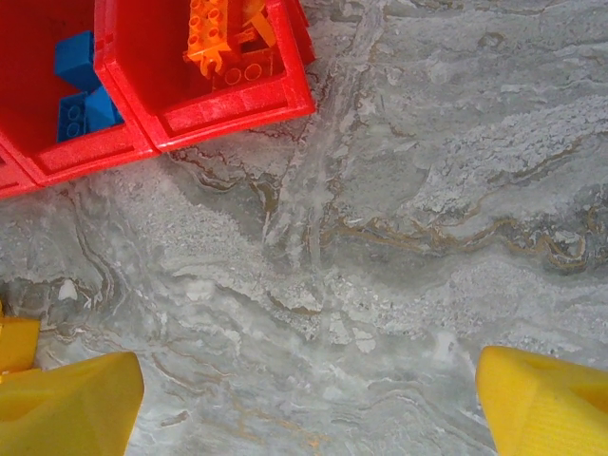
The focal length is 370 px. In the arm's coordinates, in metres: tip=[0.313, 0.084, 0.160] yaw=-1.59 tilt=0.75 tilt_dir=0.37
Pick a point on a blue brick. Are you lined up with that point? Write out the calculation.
Blue brick: at (74, 68)
Going straight down, the gripper lands at: (387, 339)
Gap right in the image: about -0.240 m
Gap up in the image: about 0.221 m
Image right, in the arm's axes = (cos(yaw), sin(yaw)) = (cos(-1.59), sin(-1.59)) = (-0.019, -1.000)
Image up, in the arm's axes = (-sin(yaw), cos(yaw)) = (1.000, -0.019)
Move = gap right * image right + gap up * image up = -0.240 * (-0.019, -1.000) + 0.221 * (1.000, -0.019) = (0.226, 0.236) m
Target = tip + move = (0.313, 0.084) + (0.226, 0.236) = (0.539, 0.320) m
Distance to move = sqrt(0.226^2 + 0.236^2) = 0.327 m
Lined up (within 0.02 m)? 0.327 >= 0.02, so no
